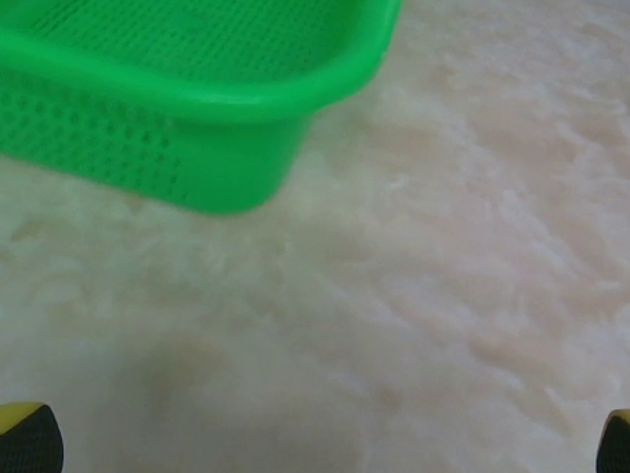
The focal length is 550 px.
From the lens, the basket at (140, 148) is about 21.4 centimetres away.
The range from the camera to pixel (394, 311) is 24.2 centimetres.
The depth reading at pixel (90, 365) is 20.7 centimetres.
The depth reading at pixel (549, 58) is 40.8 centimetres.
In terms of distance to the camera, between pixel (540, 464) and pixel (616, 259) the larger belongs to pixel (616, 259).
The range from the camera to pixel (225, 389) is 20.8 centimetres.
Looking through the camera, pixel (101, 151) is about 22.5 centimetres away.
